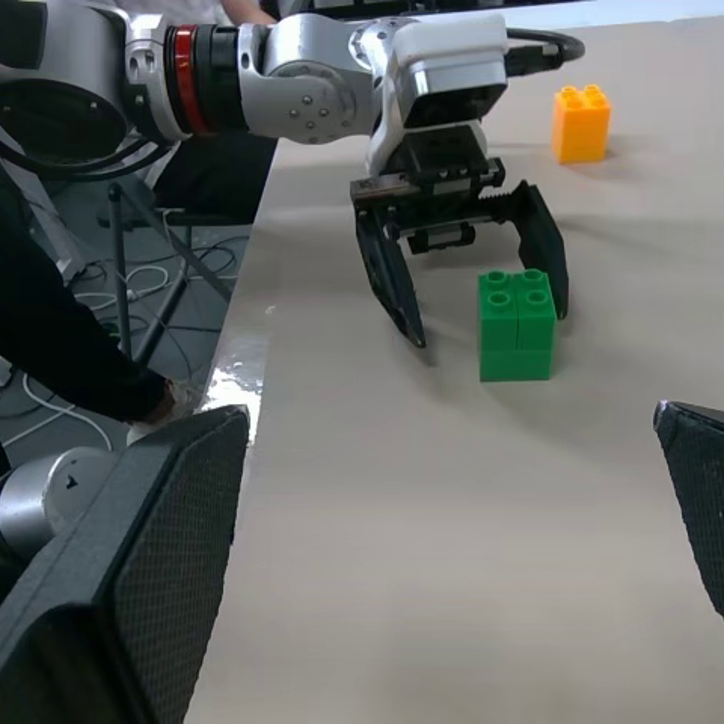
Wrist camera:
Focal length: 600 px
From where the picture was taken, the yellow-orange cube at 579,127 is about 38.9 centimetres away.
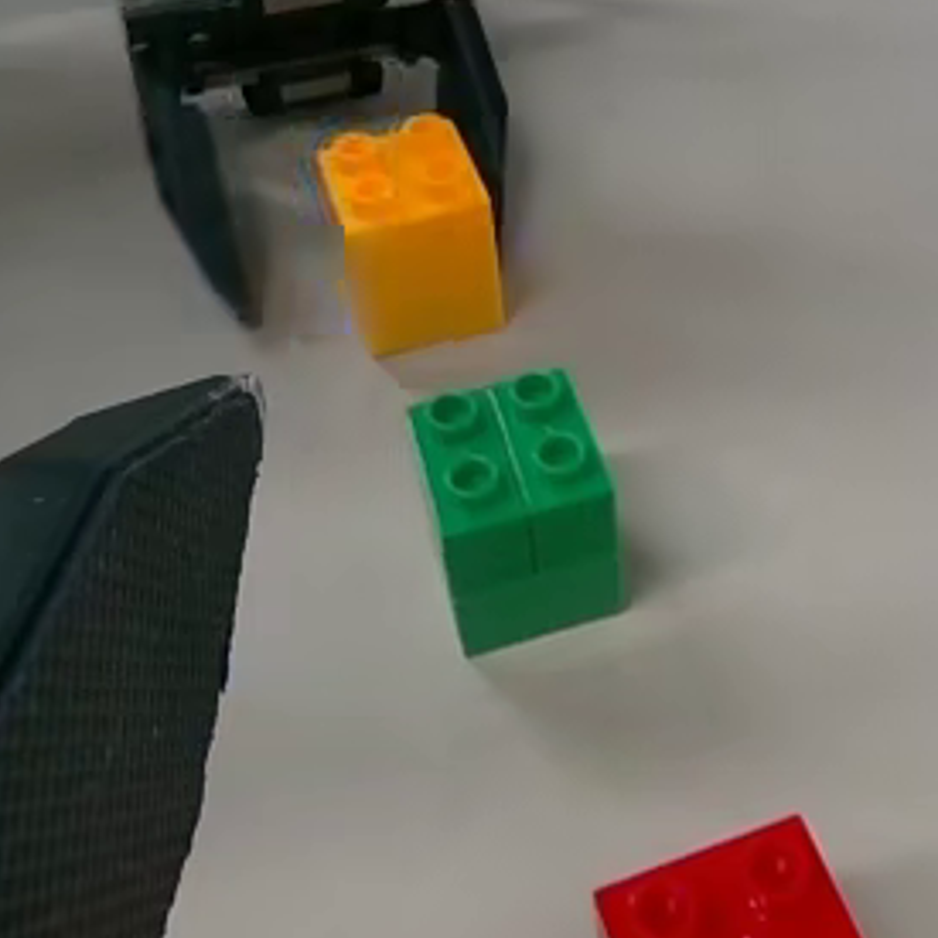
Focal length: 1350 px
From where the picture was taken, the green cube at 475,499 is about 22.3 centimetres away.
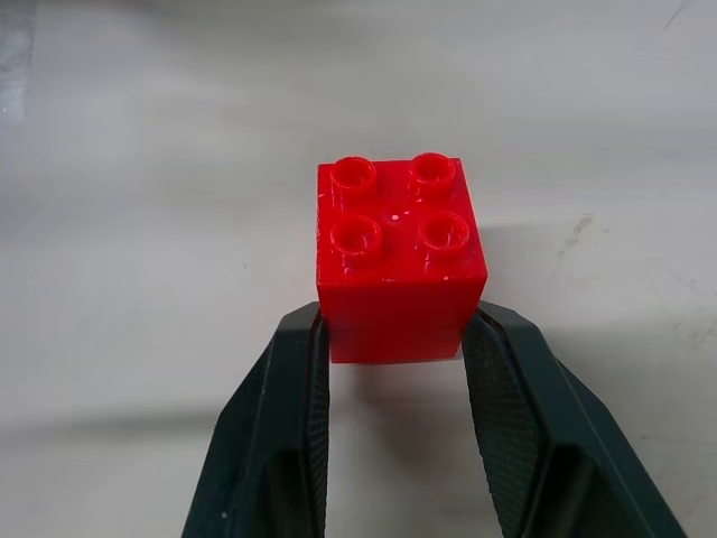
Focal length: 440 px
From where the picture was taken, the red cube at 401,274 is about 7.7 centimetres away.
